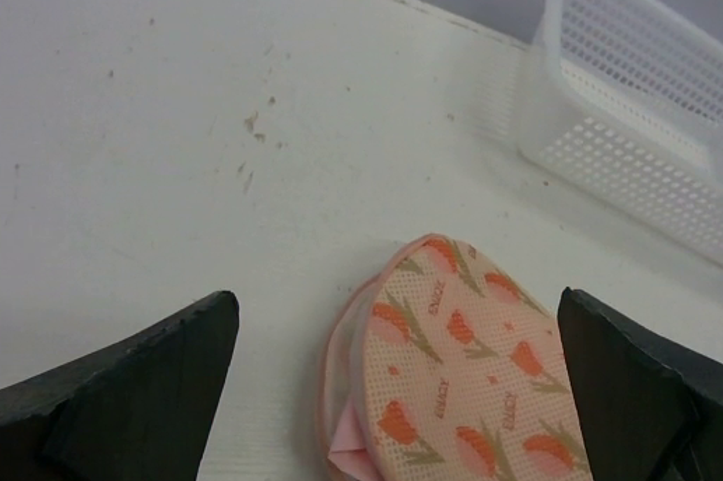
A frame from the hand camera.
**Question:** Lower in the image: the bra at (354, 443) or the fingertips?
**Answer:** In the image, the bra at (354, 443) appears lower than the fingertips.

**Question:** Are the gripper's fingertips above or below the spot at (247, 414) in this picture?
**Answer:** The gripper's fingertips appear above the spot at (247, 414) in the picture.

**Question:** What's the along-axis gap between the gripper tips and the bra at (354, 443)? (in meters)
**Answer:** To be level with the bra at (354, 443), the gripper must still advance 0.011 meters.

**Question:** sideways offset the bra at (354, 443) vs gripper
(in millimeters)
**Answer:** Measured left/right from the fingertips, the bra at (354, 443) sits 31 millimeters left.

